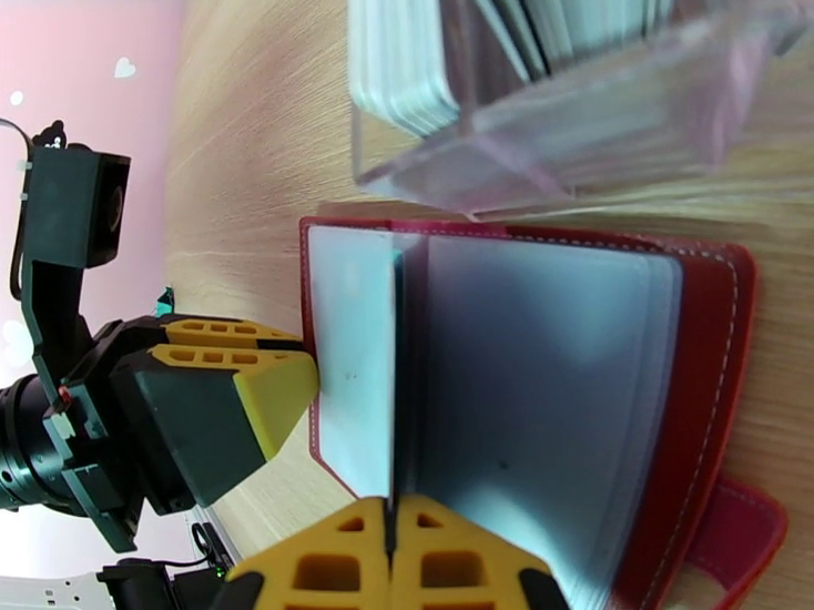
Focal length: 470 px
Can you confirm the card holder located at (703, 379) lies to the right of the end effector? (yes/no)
Yes.
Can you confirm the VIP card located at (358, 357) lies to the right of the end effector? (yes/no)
No.
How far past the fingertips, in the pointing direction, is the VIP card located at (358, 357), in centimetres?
6.6
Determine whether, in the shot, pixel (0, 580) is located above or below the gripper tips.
Below.
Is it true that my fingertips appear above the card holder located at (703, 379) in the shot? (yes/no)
No.
